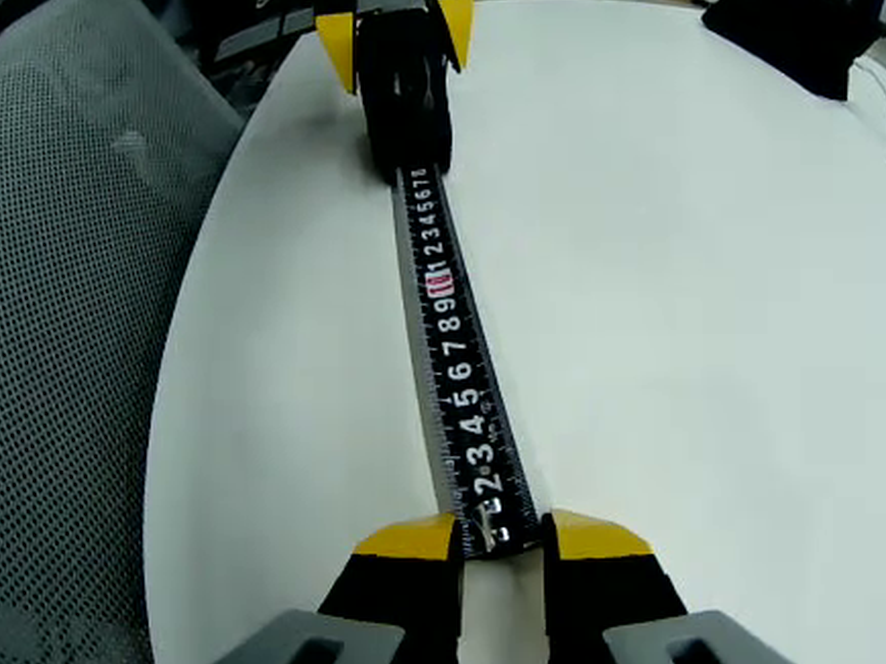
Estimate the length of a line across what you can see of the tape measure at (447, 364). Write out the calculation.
Real size ≈ 2.6 cm
Endpoints: (417, 373), (487, 353)
Apparent size = √((487 - 417)² + (373 - 353)²) = 73 px
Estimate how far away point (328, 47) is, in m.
0.191
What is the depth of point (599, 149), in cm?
24.3
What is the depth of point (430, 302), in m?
0.167
